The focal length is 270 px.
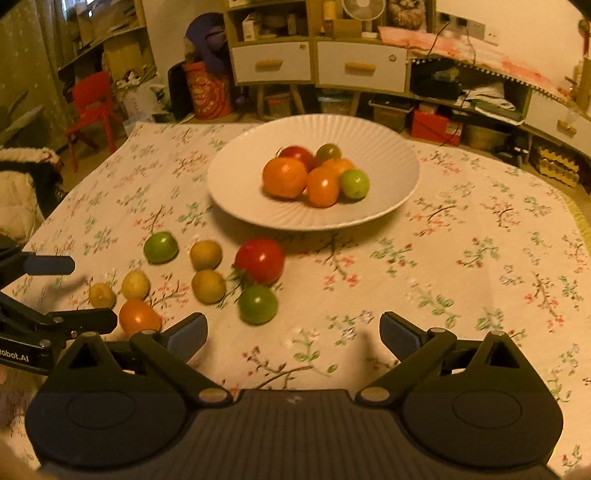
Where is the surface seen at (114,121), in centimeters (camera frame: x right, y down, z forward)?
(-110.6, -80.5, 129.5)

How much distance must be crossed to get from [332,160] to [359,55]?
3.074 feet

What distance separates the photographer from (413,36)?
2.483 feet

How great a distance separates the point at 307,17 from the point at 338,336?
1.175 m

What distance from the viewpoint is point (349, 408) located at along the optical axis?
0.168 feet

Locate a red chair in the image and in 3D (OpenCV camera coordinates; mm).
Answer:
[91,107], at (-1264, -898, 1187)

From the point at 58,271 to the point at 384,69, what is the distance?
1164 mm

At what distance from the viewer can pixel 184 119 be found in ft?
4.475

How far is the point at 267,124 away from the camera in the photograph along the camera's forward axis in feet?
1.060

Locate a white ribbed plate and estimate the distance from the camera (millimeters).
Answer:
[384,148], 280 millimeters

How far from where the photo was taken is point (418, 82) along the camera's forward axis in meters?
0.855

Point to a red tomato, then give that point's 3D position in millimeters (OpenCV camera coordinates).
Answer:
[259, 260], at (-24, 7, 195)

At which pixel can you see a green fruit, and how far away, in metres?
(160,247), 0.230 metres

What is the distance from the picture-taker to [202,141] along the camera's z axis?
38.9 centimetres

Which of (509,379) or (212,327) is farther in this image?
(212,327)

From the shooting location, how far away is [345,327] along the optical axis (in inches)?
7.19

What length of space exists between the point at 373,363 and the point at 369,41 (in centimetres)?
112.6

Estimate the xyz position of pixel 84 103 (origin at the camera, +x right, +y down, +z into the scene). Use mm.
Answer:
(-1288, -911, 1139)

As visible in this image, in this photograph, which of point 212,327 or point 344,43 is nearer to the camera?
point 212,327

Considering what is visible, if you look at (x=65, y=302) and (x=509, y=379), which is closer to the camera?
(x=509, y=379)

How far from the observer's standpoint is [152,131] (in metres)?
0.456
